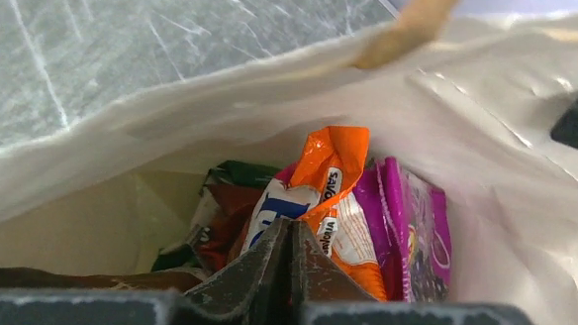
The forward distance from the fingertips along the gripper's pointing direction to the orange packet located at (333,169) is 3 cm.
